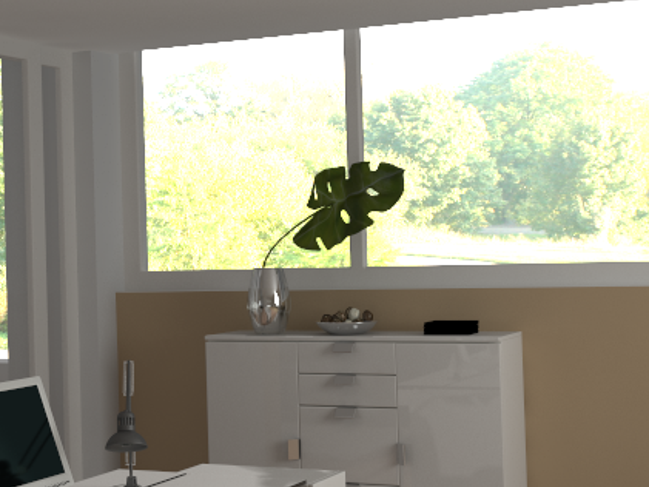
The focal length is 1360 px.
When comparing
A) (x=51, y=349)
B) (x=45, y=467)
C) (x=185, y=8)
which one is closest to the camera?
(x=45, y=467)

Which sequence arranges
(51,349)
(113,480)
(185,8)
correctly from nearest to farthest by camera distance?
(113,480)
(185,8)
(51,349)

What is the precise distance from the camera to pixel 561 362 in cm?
649

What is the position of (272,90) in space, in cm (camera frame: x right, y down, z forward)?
(-28, -82, 719)

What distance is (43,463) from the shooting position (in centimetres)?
445

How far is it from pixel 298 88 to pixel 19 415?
3153 mm

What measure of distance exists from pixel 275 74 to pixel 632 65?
1.87 m

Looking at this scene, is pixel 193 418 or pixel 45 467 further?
pixel 193 418

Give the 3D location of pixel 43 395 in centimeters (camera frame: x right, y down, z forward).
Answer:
(-95, 51, 458)

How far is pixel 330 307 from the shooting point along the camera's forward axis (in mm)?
6949

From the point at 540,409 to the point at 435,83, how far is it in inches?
66.2

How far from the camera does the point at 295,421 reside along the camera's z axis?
6.63m

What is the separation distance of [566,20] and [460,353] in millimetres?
1690

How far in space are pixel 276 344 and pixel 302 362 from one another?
0.16 m

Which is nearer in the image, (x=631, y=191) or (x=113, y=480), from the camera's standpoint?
(x=113, y=480)

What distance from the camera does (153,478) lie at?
5042 millimetres

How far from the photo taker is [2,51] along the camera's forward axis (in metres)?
6.69

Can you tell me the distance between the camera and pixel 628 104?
6.45 m

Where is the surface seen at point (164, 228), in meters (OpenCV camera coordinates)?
(-0.89, -0.08, 7.47)

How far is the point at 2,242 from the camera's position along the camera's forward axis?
22.0 ft

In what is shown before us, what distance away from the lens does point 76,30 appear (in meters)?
6.59

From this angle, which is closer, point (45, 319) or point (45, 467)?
point (45, 467)

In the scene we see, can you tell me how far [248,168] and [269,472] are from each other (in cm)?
240
